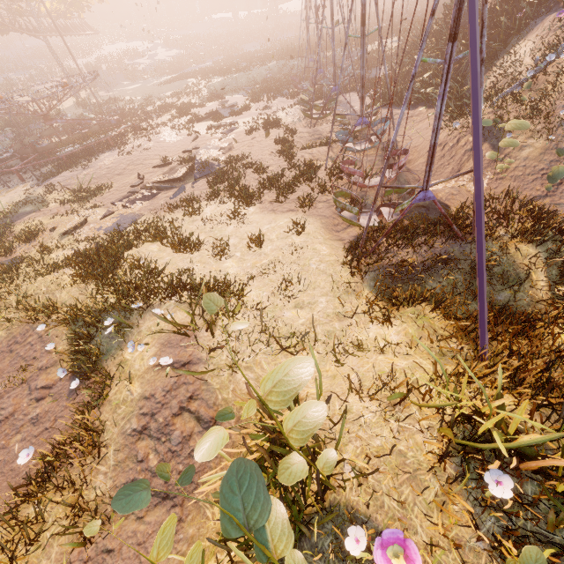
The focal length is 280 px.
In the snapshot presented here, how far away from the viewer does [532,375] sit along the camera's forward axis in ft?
14.3

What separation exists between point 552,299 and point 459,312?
1872 millimetres

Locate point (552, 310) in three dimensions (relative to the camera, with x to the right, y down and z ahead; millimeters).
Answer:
(5687, 603, 5938)

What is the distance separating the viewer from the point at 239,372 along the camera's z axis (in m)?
5.49

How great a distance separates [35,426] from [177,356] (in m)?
3.13

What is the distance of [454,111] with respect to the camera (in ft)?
40.7

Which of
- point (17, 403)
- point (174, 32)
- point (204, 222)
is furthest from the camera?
point (174, 32)

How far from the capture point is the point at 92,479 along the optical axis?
15.2ft

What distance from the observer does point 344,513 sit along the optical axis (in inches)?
134

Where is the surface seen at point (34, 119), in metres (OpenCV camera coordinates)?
(-26.28, -17.29, 29.98)

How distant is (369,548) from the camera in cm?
306

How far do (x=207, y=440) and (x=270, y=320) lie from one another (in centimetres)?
439

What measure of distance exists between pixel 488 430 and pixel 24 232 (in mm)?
15971

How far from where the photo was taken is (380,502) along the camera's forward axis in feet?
11.1

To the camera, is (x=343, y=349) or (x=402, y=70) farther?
(x=402, y=70)

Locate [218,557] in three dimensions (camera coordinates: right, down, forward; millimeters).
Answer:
(-868, 3796, 3887)

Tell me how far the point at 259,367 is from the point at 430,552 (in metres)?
3.56

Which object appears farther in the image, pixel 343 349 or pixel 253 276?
pixel 253 276

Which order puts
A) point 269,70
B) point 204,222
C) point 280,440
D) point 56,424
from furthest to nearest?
point 269,70
point 204,222
point 56,424
point 280,440

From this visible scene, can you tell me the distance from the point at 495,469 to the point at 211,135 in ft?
69.4

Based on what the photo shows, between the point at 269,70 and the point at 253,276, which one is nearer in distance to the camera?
the point at 253,276

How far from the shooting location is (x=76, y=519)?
4309mm

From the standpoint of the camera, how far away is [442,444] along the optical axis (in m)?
3.69
